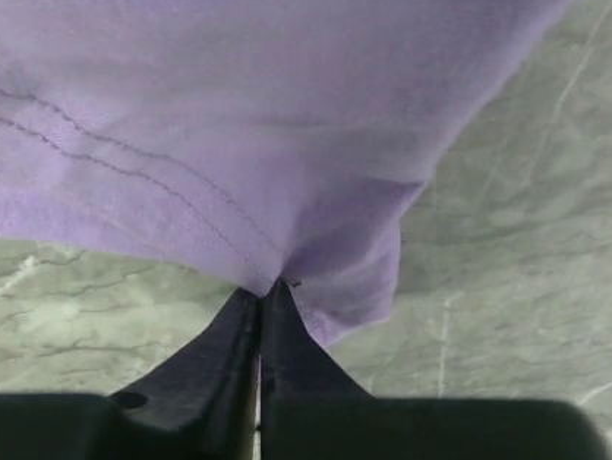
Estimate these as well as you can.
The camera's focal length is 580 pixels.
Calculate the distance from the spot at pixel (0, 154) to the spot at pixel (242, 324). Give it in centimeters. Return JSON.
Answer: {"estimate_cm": 5.9}
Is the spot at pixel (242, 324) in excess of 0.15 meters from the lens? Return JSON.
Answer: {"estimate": false}
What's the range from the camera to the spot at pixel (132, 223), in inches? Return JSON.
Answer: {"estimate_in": 5.0}
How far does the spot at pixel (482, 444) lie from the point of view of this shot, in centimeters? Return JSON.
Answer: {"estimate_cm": 3.2}
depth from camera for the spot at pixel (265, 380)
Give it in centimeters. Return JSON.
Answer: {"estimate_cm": 8.6}
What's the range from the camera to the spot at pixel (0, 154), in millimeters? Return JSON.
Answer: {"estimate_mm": 113}
